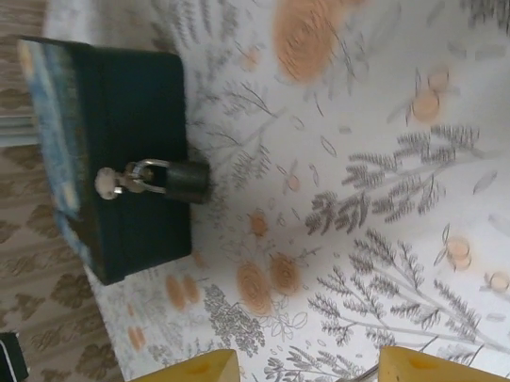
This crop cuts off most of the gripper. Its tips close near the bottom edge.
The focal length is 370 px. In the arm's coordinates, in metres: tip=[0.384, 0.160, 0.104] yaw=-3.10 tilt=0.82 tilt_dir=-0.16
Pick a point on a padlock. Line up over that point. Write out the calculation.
Padlock: at (187, 181)
Where the gripper would land: (463, 264)
Error right in the picture: about -0.192 m
Error up in the picture: about 0.016 m
Picture right, in the arm's axes = (cos(yaw), sin(yaw)) = (cos(-3.10), sin(-3.10)) = (-0.999, -0.042)
Picture up, in the arm's axes = (-sin(yaw), cos(yaw)) = (0.042, -0.999)
Move = error right * picture right + error up * picture up = -0.192 * (-0.999, -0.042) + 0.016 * (0.042, -0.999) = (0.192, -0.008) m
Goal = tip + move = (0.384, 0.160) + (0.192, -0.008) = (0.576, 0.152) m
Length of the move = sqrt(0.192^2 + (-0.008)^2) = 0.192 m
Already lined up (within 0.02 m)? 0.192 >= 0.02, so no
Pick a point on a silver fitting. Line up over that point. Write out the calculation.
Silver fitting: at (108, 183)
Where the gripper would land: (463, 264)
Error right in the picture: about -0.214 m
Error up in the picture: about 0.019 m
Picture right, in the arm's axes = (cos(yaw), sin(yaw)) = (cos(-3.10), sin(-3.10)) = (-0.999, -0.042)
Picture up, in the arm's axes = (-sin(yaw), cos(yaw)) = (0.042, -0.999)
Move = error right * picture right + error up * picture up = -0.214 * (-0.999, -0.042) + 0.019 * (0.042, -0.999) = (0.215, -0.010) m
Goal = tip + move = (0.384, 0.160) + (0.215, -0.010) = (0.599, 0.150) m
Length of the move = sqrt(0.215^2 + (-0.010)^2) = 0.215 m
Already lined up (within 0.02 m)? 0.215 >= 0.02, so no
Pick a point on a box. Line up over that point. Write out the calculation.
Box: at (114, 122)
Where the gripper would land: (463, 264)
Error right in the picture: about -0.212 m
Error up in the picture: about 0.058 m
Picture right, in the arm's axes = (cos(yaw), sin(yaw)) = (cos(-3.10), sin(-3.10)) = (-0.999, -0.042)
Picture up, in the arm's axes = (-sin(yaw), cos(yaw)) = (0.042, -0.999)
Move = error right * picture right + error up * picture up = -0.212 * (-0.999, -0.042) + 0.058 * (0.042, -0.999) = (0.214, -0.049) m
Goal = tip + move = (0.384, 0.160) + (0.214, -0.049) = (0.598, 0.111) m
Length of the move = sqrt(0.214^2 + (-0.049)^2) = 0.220 m
Already lined up (within 0.02 m)? 0.220 >= 0.02, so no
